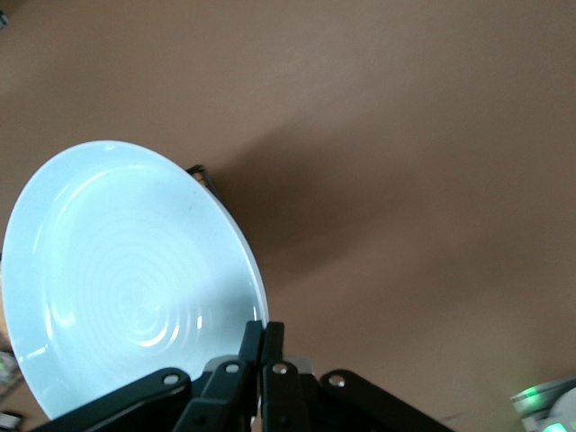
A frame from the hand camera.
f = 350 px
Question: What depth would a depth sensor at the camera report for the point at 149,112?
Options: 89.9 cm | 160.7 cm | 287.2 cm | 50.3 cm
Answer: 50.3 cm

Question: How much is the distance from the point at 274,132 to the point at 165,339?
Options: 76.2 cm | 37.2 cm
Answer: 37.2 cm

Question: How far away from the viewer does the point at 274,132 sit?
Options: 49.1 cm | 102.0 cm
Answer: 49.1 cm

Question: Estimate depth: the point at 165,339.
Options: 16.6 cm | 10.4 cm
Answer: 16.6 cm

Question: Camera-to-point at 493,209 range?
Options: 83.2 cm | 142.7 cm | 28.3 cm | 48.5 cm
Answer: 48.5 cm

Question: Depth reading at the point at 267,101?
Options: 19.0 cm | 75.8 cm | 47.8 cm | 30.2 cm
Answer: 47.8 cm

